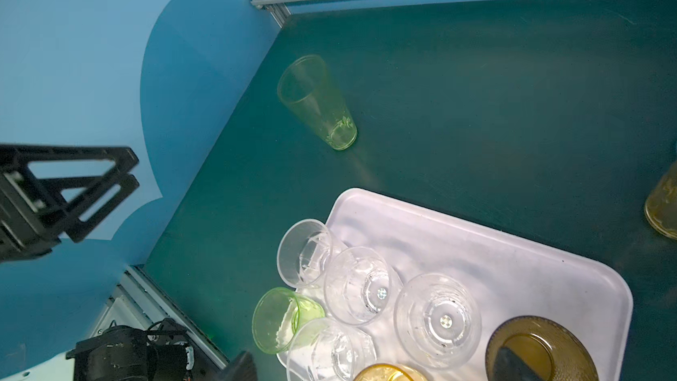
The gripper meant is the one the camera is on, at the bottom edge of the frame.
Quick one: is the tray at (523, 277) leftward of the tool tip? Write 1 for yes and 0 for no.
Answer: 0
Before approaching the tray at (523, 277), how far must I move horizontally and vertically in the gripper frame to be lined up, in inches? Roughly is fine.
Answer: right: 7 inches; down: 5 inches
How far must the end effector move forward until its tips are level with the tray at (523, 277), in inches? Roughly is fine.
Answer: 8 inches
